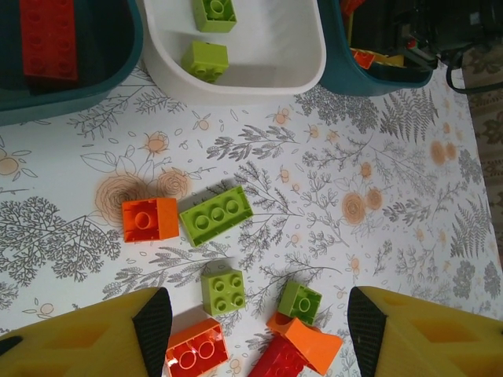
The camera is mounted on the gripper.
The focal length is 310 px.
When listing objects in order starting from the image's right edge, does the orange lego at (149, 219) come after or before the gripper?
after

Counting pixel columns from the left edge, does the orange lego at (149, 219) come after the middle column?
no

